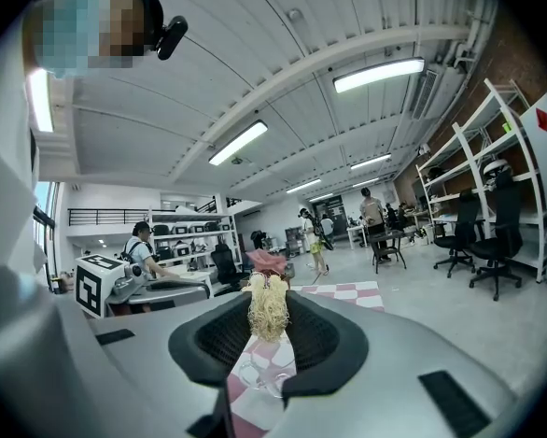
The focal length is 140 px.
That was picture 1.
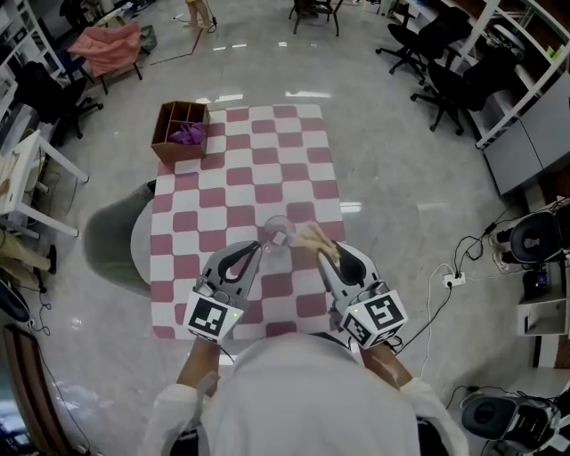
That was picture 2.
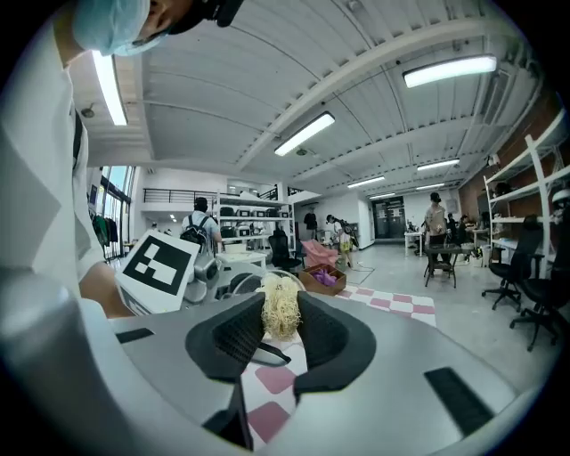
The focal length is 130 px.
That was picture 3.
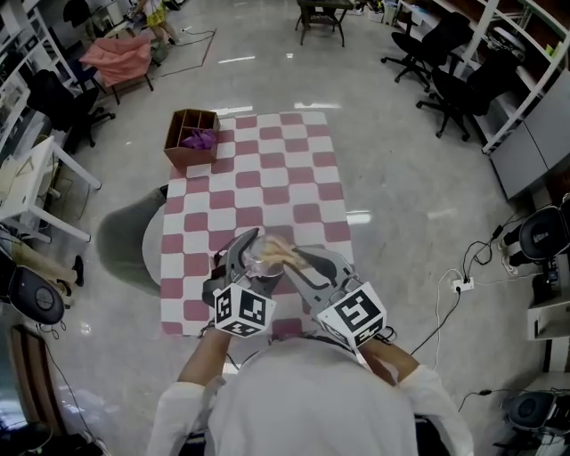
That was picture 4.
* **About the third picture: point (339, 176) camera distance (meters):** 4.15
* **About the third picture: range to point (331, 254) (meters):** 2.85
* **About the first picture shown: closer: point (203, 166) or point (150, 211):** point (150, 211)
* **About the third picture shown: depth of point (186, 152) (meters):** 2.44
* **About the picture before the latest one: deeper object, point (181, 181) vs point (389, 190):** point (181, 181)
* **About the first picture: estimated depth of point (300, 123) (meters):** 2.29
